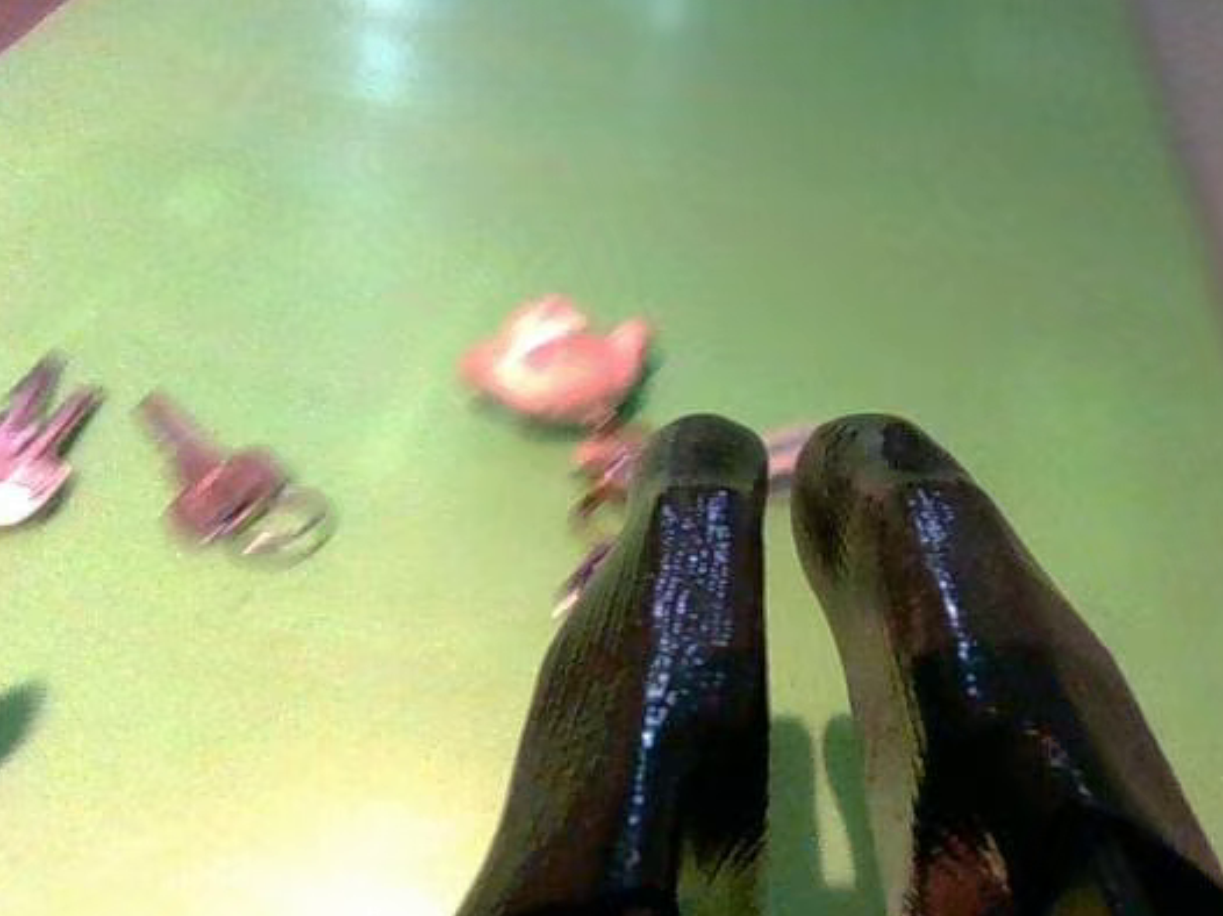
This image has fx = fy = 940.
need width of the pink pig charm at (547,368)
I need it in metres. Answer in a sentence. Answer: The pink pig charm at (547,368) is roughly 0.042 m across.
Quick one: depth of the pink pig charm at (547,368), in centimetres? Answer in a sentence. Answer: From where the picture was taken, the pink pig charm at (547,368) is about 24.6 cm away.
